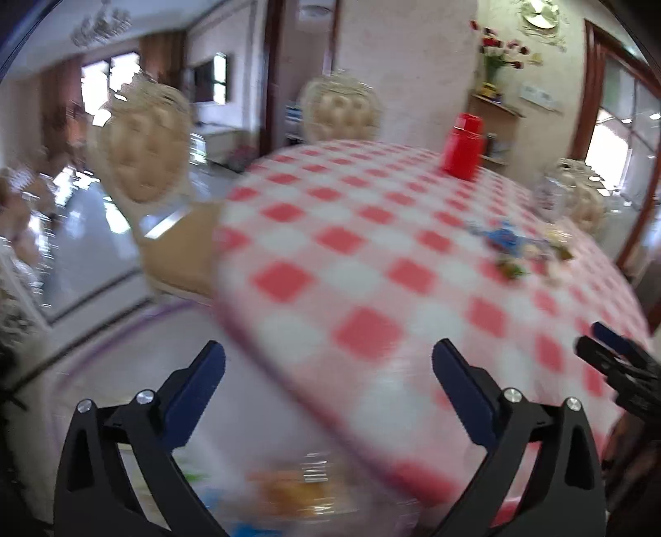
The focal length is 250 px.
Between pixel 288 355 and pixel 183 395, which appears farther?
pixel 288 355

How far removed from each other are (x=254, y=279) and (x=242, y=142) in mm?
3017

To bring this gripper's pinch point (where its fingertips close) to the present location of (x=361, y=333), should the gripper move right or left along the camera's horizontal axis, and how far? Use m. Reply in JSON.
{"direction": "right", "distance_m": 0.031}

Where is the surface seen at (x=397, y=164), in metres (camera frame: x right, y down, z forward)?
(0.216, -0.341, 0.739)

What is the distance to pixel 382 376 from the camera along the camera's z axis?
0.204 meters

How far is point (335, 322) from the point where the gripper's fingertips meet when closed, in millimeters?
115

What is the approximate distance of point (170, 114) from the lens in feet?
2.395

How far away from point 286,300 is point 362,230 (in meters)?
0.181

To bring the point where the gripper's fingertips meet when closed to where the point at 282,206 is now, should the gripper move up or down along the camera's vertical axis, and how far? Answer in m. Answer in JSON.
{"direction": "up", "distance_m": 0.146}

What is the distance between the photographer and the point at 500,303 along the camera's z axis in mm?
290

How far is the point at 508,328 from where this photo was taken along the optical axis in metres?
0.257

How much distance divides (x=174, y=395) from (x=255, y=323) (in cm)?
16.9

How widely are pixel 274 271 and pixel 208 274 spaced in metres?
0.513

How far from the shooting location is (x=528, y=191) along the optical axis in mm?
908

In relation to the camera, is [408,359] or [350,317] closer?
[408,359]

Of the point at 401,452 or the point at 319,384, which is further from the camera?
the point at 319,384

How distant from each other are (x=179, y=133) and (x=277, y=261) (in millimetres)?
932

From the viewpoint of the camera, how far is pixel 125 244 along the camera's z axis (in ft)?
4.938

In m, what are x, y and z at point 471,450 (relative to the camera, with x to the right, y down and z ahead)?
(0.119, 0.149, 0.148)

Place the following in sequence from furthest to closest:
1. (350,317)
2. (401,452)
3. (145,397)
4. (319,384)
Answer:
(350,317) > (319,384) > (401,452) > (145,397)

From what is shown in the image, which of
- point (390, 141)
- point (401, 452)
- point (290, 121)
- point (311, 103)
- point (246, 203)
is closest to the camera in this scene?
point (401, 452)

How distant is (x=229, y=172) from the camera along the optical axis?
263.2cm

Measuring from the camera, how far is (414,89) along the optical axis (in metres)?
1.211

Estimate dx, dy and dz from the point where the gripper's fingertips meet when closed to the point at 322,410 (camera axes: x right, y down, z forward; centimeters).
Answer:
(-0.5, 7.4, 4.8)

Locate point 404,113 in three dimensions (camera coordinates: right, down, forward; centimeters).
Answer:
(47.6, -100.2, 134.3)

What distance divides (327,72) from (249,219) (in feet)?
6.115

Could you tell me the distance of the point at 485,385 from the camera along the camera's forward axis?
7.3cm
